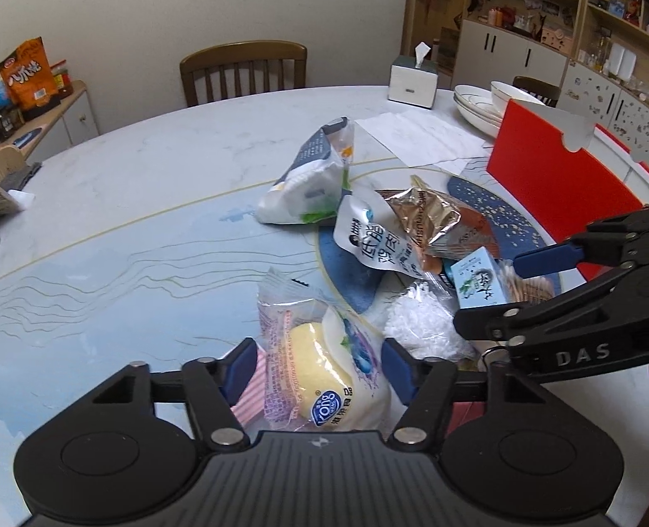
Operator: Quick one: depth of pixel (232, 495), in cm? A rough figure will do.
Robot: 4
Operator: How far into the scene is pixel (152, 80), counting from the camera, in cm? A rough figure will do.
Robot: 85
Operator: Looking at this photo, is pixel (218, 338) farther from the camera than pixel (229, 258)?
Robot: No
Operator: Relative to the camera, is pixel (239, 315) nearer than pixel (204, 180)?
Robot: Yes
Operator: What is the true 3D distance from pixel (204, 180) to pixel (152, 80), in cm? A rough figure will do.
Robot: 91
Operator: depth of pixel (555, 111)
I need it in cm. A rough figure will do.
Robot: 32
